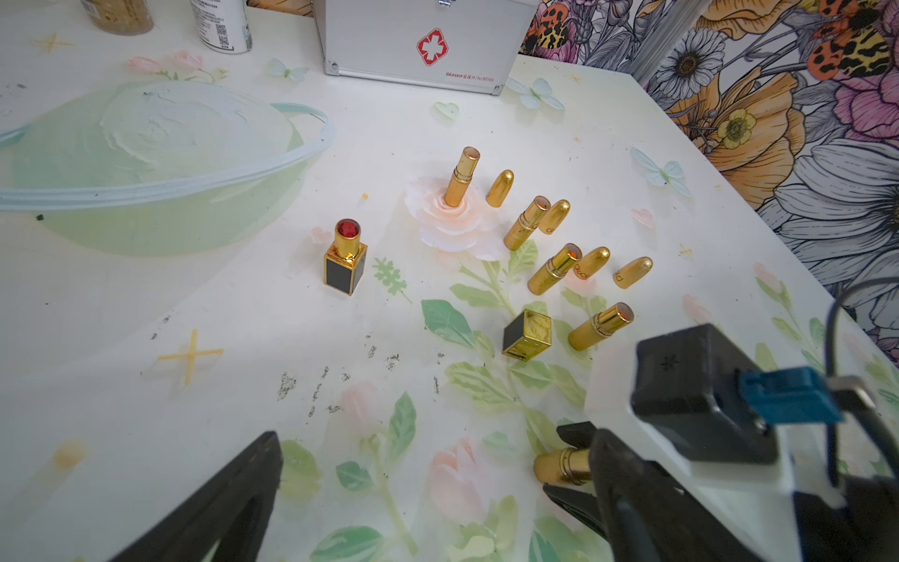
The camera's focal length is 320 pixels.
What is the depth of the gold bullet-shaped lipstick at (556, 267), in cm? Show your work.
Physical size ≈ 5.9 cm
Edges: (532, 292), (577, 247)
Apparent size = sqrt((577 - 532)^2 + (292 - 247)^2) = 64 px
Depth = focal length * physical size / apparent size = 320 * 5.9 / 64 = 29.5 cm
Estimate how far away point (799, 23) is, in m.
0.522
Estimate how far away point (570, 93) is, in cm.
56.8
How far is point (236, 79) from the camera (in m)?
0.337
